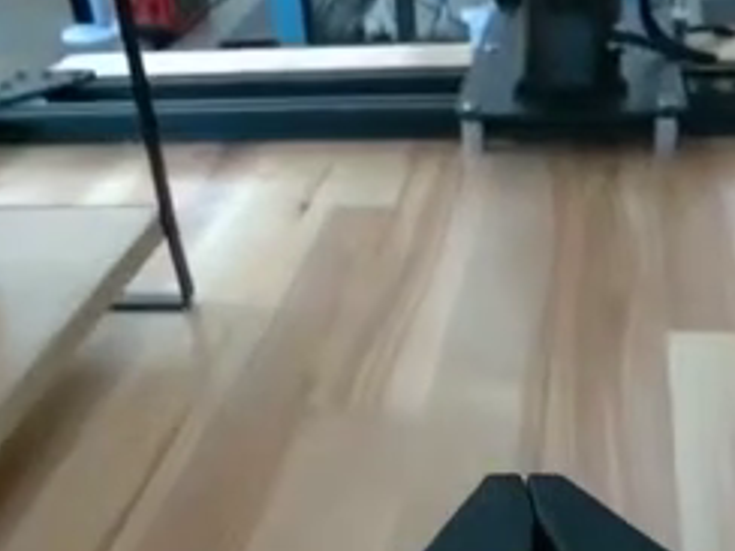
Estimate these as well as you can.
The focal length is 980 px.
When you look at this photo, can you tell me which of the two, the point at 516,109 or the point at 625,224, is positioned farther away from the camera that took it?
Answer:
The point at 516,109.
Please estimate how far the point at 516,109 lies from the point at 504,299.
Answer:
170 millimetres.
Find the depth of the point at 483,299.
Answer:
419 millimetres.
